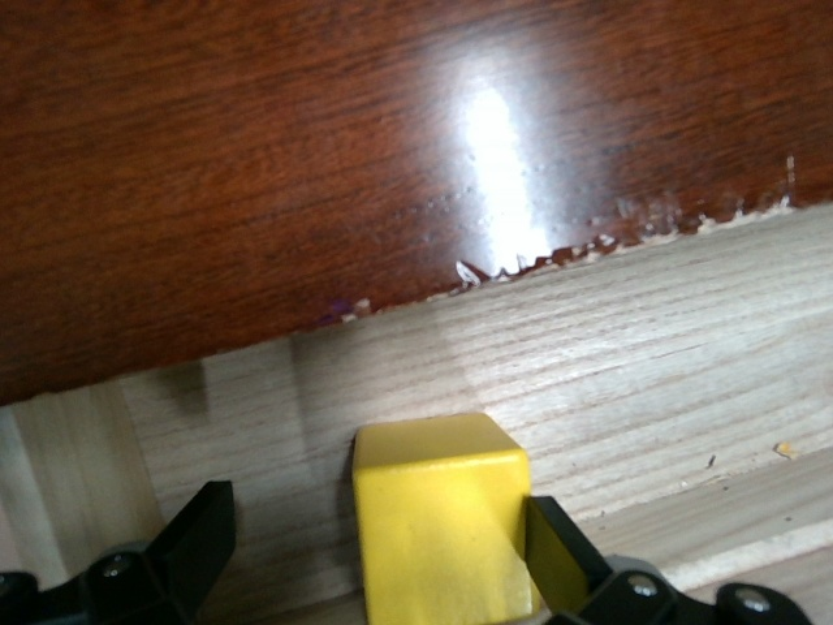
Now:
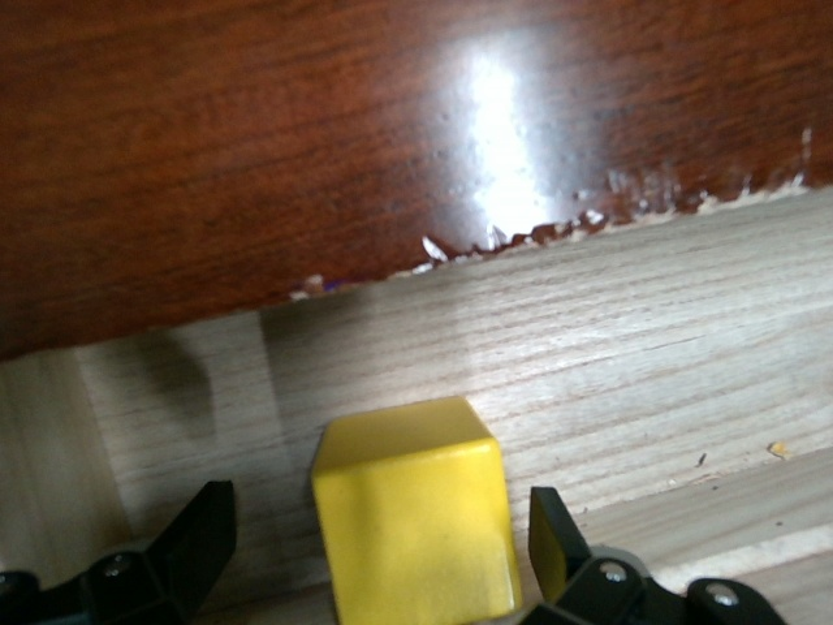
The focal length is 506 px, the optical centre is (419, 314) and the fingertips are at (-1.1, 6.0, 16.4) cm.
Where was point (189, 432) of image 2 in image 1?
[225, 450]
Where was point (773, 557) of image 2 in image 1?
[785, 551]
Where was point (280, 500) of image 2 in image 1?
[313, 512]
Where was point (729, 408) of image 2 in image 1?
[735, 411]
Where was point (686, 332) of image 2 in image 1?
[690, 340]
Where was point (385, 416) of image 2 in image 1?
[412, 427]
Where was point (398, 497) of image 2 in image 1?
[432, 498]
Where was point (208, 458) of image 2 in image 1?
[244, 474]
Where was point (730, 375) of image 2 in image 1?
[734, 380]
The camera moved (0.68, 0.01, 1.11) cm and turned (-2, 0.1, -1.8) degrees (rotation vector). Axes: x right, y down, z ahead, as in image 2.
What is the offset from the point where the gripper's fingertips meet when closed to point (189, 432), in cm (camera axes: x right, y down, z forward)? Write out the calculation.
Match in image 1: (225, 450)
Lens distortion: small
Without the rotation = (225, 450) rotated by (2, -0.1, 1.8) degrees = (222, 425)
Disparity in x = 222 - 189 = 33 px
Pixels from centre = 222 - 419 = -197 px
Depth = (focal length * move right - pixels from centre * move ahead) / disparity = (506 * 0.68 - (-197) * 1.11) / 33 = (344.08 - (-218.67)) / 33 = 562.75 / 33 = 17.1 cm
Right of the camera = (x - centre x) * depth / focal length = (189 - 419) * 17.1 / 506 = -7.8 cm
Down from the camera = (y - centre y) * depth / focal length = (432 - 314) * 17.1 / 506 = 4.0 cm
Offset = (right, down, depth) - fingertips = (-7.8, 4.0, 17.1) - (-1.1, 6.0, 16.4) = (-6.7, -2.0, 0.7) cm
Between the fingers? no
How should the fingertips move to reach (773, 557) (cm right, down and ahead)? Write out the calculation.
Match in image 1: (785, 551)
Lens distortion: small
Without the rotation = (785, 551) rotated by (2, -0.1, 1.8) degrees = (771, 541)
Disparity in y = 541 - 557 = -16 px
Pixels from centre = 541 - 314 = 227 px
Depth = (focal length * move down - pixels from centre * move ahead) / disparity = (506 * 0.01 - 227 * 1.11) / (-16) = (5.06 - 251.97) / (-16) = -246.91 / (-16) = 15.4 cm
Right of the camera ~ 10.9 cm
Down from the camera ~ 7.5 cm
Offset = (right, down, depth) - fingertips = (10.9, 7.5, 15.4) - (-1.1, 6.0, 16.4) = (12.0, 1.5, -1.0) cm
Between the fingers? no
